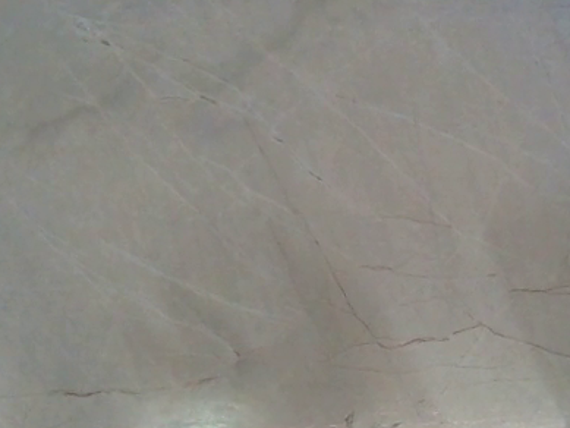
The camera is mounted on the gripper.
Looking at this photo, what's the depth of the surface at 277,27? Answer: About 0.174 meters.
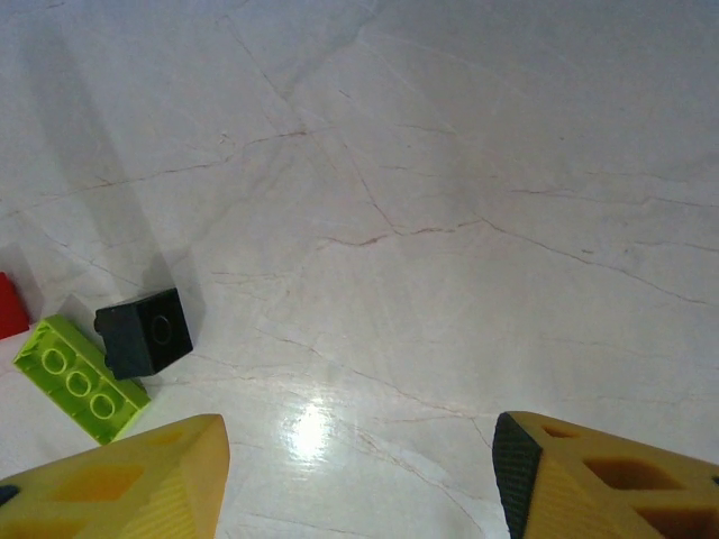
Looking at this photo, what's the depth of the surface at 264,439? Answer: About 0.212 meters.
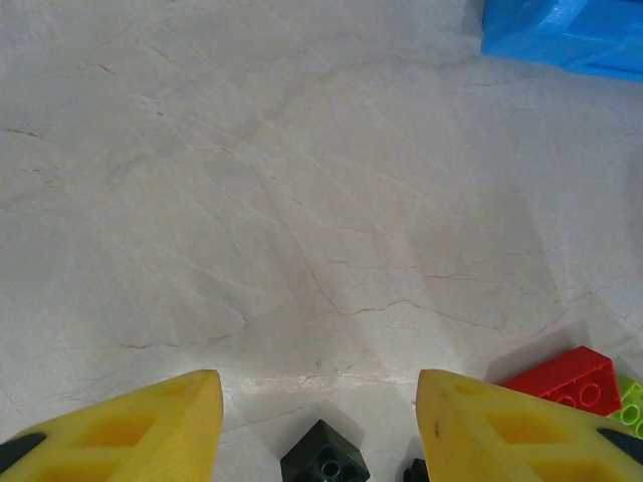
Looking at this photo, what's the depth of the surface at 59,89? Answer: About 0.162 meters.
